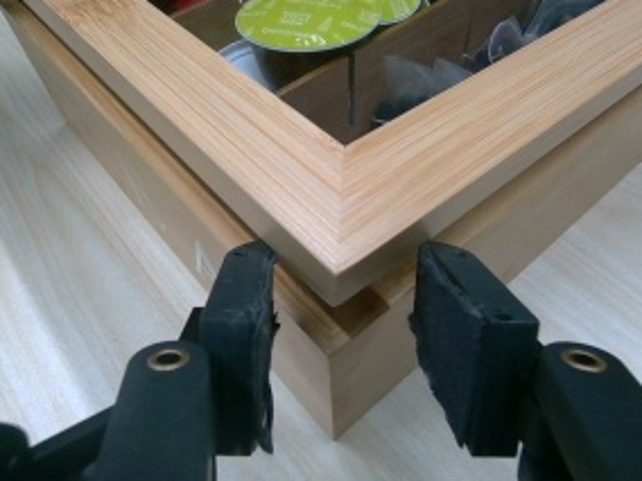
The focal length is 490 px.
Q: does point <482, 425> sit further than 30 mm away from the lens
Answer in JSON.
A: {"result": true}
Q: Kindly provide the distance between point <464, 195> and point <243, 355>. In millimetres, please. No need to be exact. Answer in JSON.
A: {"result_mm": 54}
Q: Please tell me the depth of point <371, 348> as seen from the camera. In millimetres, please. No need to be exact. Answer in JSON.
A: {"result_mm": 113}
